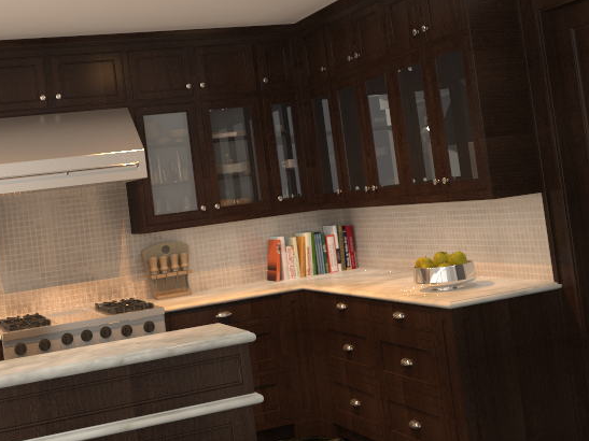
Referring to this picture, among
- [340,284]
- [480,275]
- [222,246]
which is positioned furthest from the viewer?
[222,246]

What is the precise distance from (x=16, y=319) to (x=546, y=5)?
3455 mm

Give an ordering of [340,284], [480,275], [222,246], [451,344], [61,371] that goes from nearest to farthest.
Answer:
[61,371], [451,344], [480,275], [340,284], [222,246]

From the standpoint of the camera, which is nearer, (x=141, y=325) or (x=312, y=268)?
(x=141, y=325)

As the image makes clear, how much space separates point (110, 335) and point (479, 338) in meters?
2.11

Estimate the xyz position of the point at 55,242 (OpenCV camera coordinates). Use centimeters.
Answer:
(-150, 14, 594)

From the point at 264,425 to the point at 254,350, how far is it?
0.45 meters

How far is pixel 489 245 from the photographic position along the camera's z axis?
509 centimetres

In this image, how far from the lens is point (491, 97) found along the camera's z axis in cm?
450

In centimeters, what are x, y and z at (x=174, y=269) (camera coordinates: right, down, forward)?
(-77, 31, 611)

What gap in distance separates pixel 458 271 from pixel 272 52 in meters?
2.22

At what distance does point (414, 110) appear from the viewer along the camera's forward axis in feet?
16.5

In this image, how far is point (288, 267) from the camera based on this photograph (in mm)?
6345

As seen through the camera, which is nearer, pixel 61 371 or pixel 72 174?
pixel 61 371

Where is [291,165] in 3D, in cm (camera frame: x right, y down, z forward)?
(-2, -37, 625)

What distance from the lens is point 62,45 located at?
5.68 metres

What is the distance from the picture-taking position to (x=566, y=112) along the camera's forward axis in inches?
177

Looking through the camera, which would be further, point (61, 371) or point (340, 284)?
point (340, 284)

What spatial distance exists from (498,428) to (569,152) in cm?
131

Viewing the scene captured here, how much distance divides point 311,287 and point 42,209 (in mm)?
1747

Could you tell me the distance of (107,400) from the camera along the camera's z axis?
2.76m

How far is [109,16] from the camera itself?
5245 millimetres

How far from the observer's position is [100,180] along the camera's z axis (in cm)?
546
